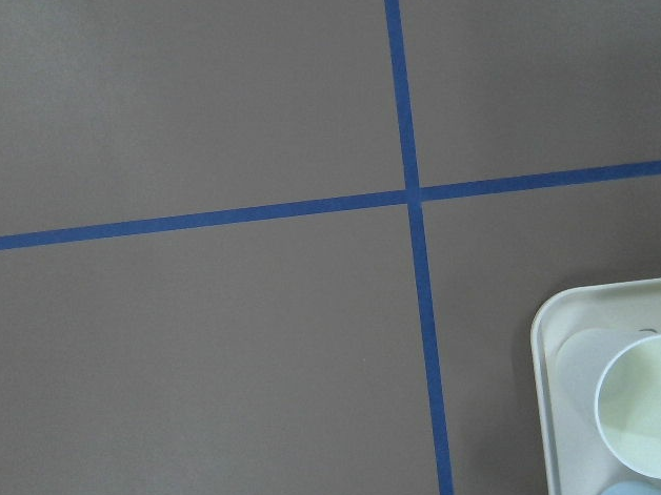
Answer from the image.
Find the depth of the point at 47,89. Roughly 35.8 cm from the viewpoint.
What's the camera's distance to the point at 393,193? 34.6 cm, roughly.
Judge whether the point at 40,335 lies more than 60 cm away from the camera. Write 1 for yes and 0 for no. 0
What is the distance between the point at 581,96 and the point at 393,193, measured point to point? Around 14.6 cm, point to point.
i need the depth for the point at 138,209 The camera is 35.5 cm from the point at 138,209.
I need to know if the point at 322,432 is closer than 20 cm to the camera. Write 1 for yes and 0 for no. 0
